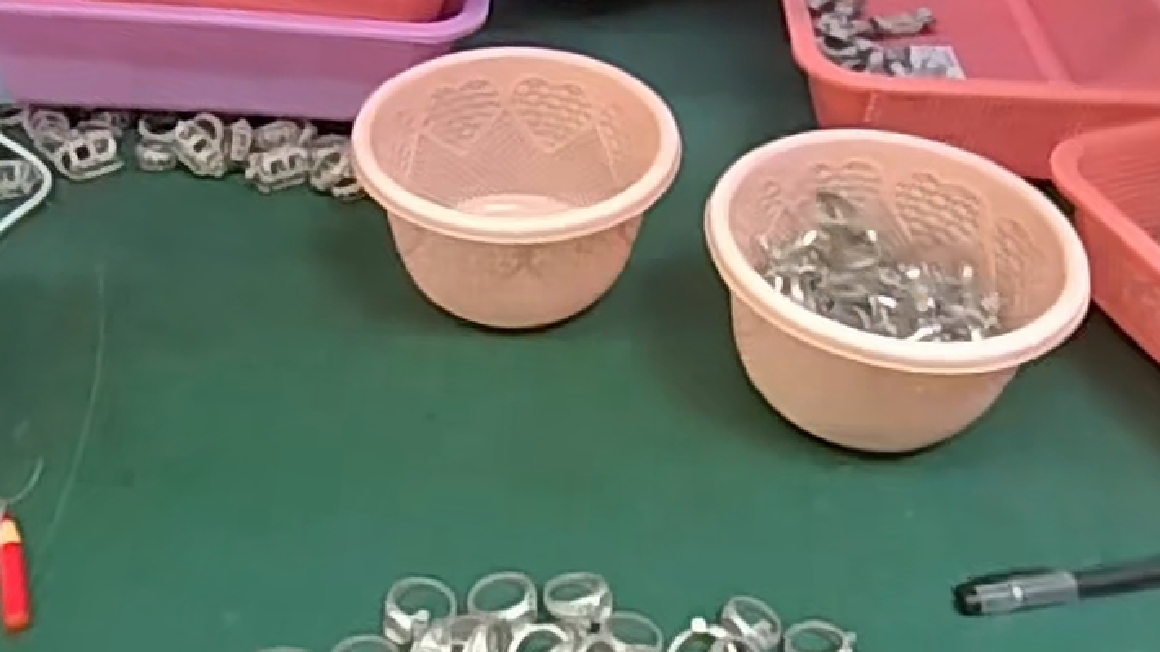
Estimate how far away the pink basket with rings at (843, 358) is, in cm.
50.9
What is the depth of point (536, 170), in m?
0.524
